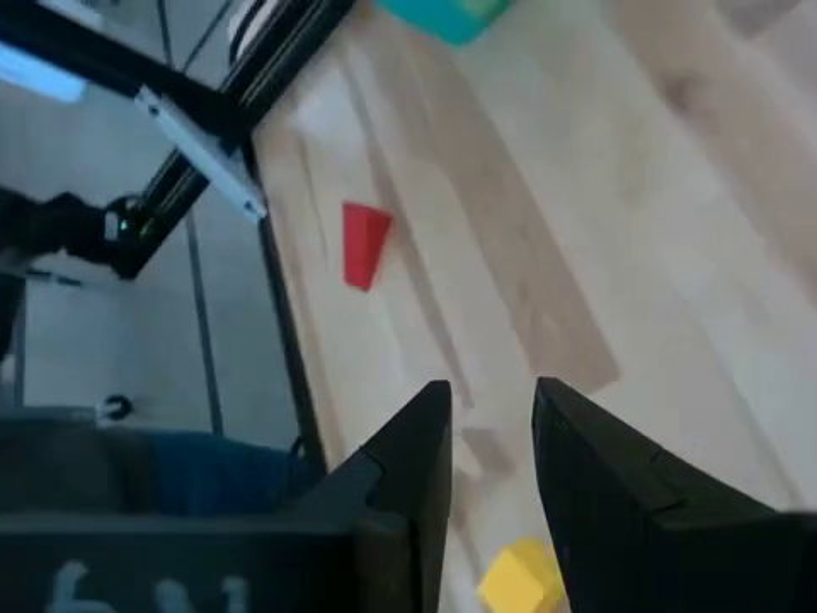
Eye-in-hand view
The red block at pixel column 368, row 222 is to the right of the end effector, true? No.
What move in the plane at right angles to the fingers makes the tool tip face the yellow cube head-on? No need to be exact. 30 mm right and 161 mm down to line up with the yellow cube.
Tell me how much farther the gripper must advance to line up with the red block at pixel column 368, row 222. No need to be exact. 302 mm more.
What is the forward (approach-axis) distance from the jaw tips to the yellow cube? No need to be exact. 108 mm.
